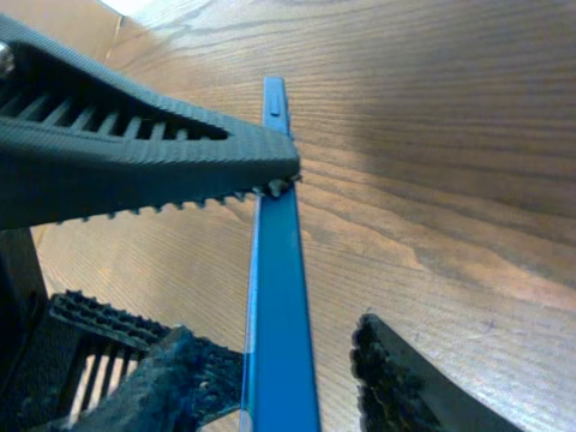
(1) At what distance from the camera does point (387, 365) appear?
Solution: Estimated at 76 millimetres.
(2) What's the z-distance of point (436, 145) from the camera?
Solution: It's roughly 240 millimetres from the lens.
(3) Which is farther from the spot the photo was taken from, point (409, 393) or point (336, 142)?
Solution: That would be point (336, 142).
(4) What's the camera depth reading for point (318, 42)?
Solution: I'd estimate 339 millimetres.
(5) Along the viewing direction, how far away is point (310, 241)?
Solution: 284 millimetres from the camera.
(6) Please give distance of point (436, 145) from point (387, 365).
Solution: 192 millimetres
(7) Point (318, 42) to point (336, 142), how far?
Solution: Roughly 106 millimetres.
